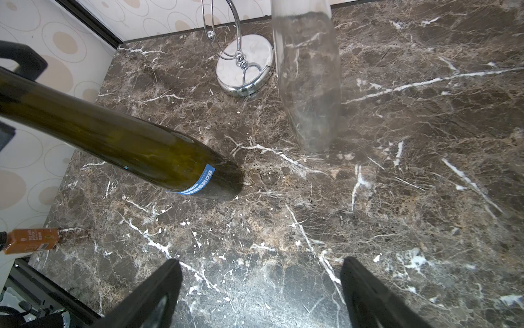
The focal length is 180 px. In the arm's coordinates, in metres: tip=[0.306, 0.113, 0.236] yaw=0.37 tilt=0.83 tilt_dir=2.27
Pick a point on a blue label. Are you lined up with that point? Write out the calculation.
Blue label: at (198, 182)
Going straight down, the gripper lands at: (308, 240)
Error right in the image ≈ -0.126 m
Error up in the image ≈ 0.071 m
Image right, in the arm's axes = (cos(yaw), sin(yaw)) = (cos(0.37), sin(0.37)) = (0.932, 0.362)
Image up, in the arm's axes = (-sin(yaw), cos(yaw)) = (-0.362, 0.932)
Move = error right × image right + error up × image up = -0.126 × (0.932, 0.362) + 0.071 × (-0.362, 0.932) = (-0.143, 0.021) m
New position = tip + move = (0.306, 0.113) + (-0.143, 0.021) = (0.163, 0.134) m
Length of the move = √((-0.143)² + 0.021²) = 0.145 m
Lined up (within 0.02 m)? 0.145 ≥ 0.02, so no
